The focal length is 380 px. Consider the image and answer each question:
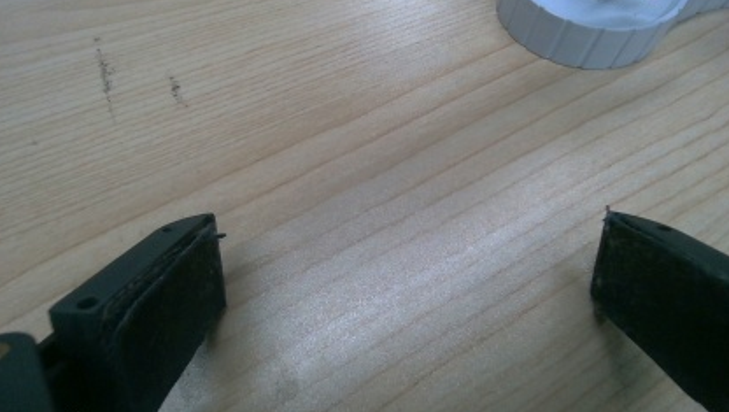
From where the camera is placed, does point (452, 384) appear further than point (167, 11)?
No

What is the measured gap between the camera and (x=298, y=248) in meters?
0.102

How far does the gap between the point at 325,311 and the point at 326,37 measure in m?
0.097

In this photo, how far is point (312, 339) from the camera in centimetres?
9.1

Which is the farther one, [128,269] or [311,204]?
[311,204]

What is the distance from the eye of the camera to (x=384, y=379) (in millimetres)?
87

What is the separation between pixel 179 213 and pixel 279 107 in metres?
0.045

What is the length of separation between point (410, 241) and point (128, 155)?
8.9cm

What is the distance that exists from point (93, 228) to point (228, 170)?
0.039 metres

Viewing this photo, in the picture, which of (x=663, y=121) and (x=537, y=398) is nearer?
(x=537, y=398)

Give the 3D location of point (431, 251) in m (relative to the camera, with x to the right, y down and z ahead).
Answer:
(0.018, 0.012, 0.101)

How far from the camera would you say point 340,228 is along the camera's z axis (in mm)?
104

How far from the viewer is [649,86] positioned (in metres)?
0.125

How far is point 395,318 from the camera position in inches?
3.67

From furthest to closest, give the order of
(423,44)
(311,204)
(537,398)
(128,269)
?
(423,44) → (311,204) → (537,398) → (128,269)

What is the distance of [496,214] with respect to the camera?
0.345 ft

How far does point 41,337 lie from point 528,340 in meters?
0.118

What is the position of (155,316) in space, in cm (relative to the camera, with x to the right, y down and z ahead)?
(-3.4, 1.8, 6.2)

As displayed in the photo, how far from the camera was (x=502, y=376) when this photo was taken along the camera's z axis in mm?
87

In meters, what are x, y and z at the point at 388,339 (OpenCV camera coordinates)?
(0.006, 0.032, 0.091)

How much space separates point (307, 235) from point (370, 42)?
0.076 metres

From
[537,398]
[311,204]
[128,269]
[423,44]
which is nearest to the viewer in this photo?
[128,269]

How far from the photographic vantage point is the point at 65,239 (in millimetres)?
104
